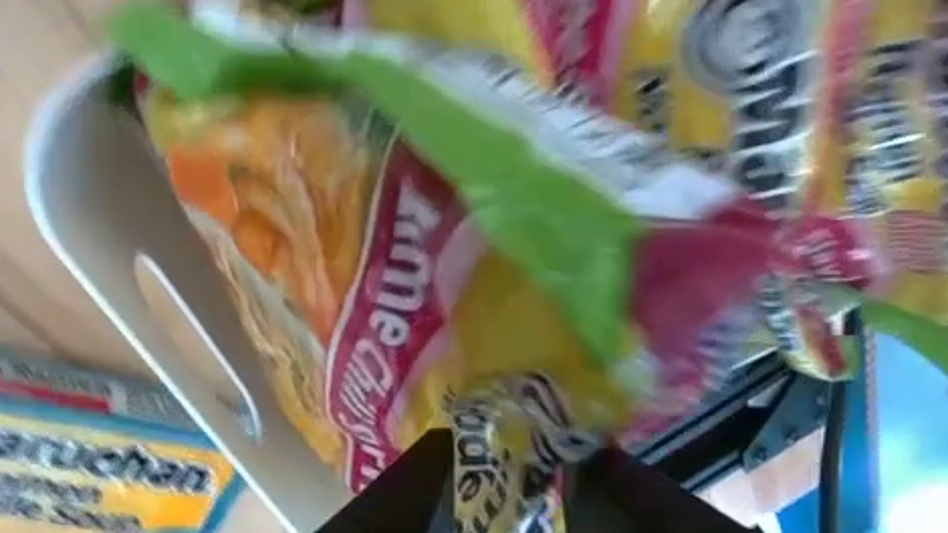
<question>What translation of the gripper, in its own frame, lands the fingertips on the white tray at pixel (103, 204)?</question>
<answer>The white tray at pixel (103, 204) is 0.077 m to the left, 0.038 m up and 0.031 m forward.</answer>
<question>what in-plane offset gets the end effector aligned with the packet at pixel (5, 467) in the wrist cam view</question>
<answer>Shift it 0.145 m to the left and 0.046 m down.</answer>
